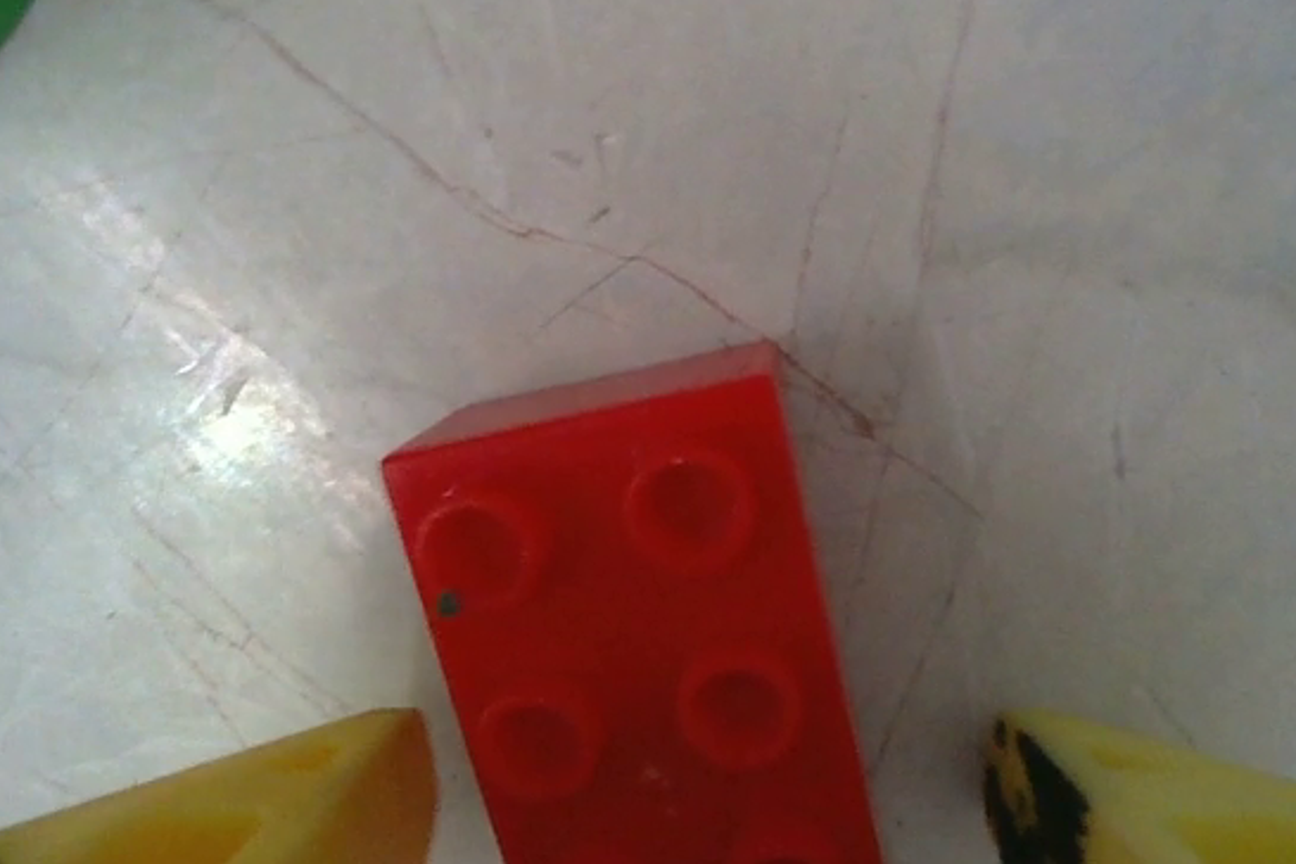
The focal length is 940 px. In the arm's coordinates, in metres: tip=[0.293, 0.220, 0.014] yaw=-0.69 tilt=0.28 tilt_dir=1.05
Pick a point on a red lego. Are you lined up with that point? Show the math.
Red lego: at (608, 547)
Where the gripper would land: (711, 758)
Offset right in the image ~ -0.007 m
Offset up in the image ~ 0.028 m
Image right, in the arm's axes = (cos(yaw), sin(yaw)) = (cos(-0.69), sin(-0.69)) = (0.771, -0.637)
Image up, in the arm's axes = (-sin(yaw), cos(yaw)) = (0.637, 0.771)
Move = offset right * image right + offset up * image up = -0.007 * (0.771, -0.637) + 0.028 * (0.637, 0.771) = (0.012, 0.026) m
Target = tip + move = (0.293, 0.220) + (0.012, 0.026) = (0.305, 0.246) m
Distance to move = sqrt(0.012**2 + 0.026**2) = 0.029 m
Lined up (within 0.02 m)? 0.029 >= 0.02, so no
